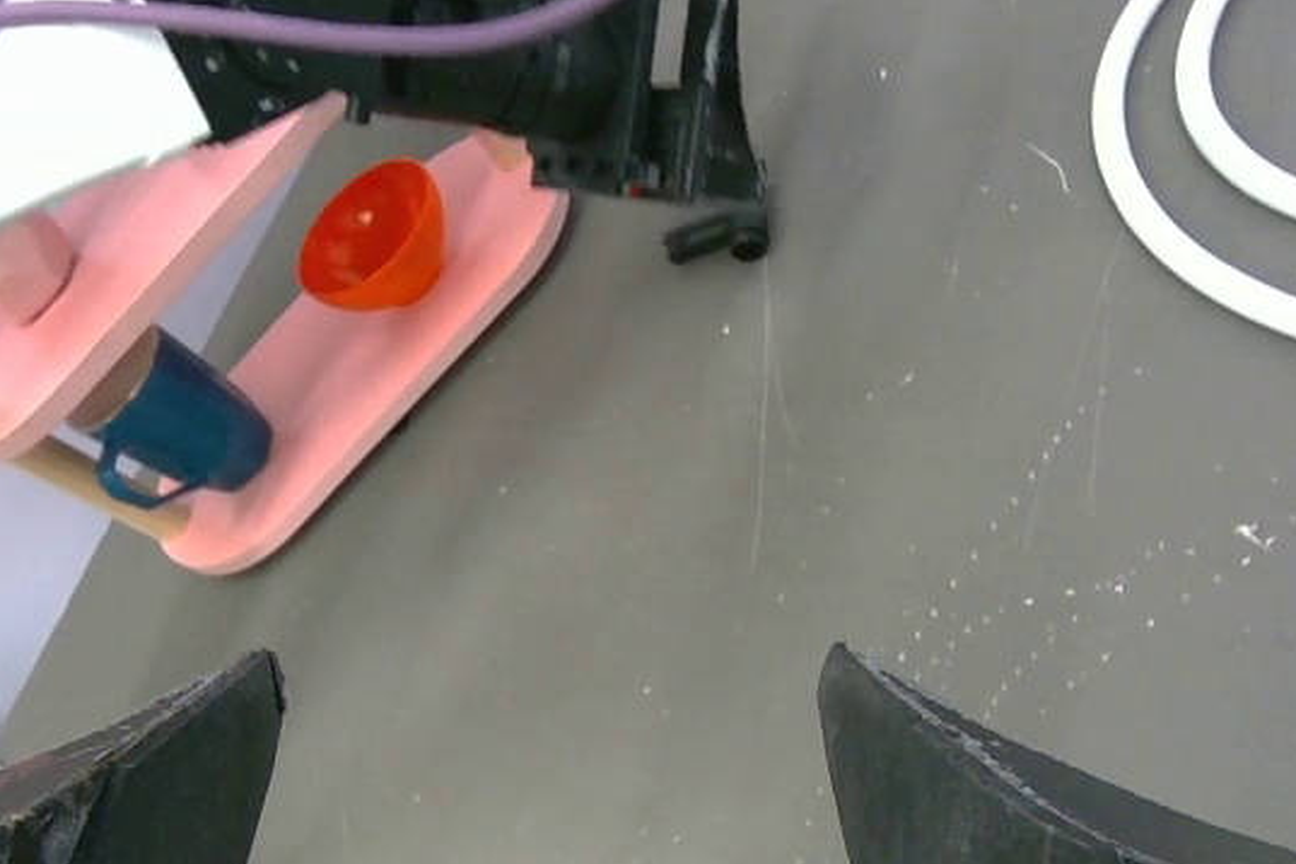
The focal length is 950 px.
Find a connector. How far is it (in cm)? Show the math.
Pixel: (722, 240)
Endpoints: (664, 236), (768, 232)
Span in the image = sqrt((768 - 664)**2 + (236 - 232)**2) = 104 px
Actual span ~ 6.2 cm
Depth = focal length * actual span / span in the image = 950 * 6.2 / 104 = 56.6 cm
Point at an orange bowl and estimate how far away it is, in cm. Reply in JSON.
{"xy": [377, 235], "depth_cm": 64.2}
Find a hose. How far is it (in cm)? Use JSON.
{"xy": [1229, 174], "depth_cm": 41.5}
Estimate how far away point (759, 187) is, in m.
0.478
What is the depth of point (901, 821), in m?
0.111
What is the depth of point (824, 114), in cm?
56.7
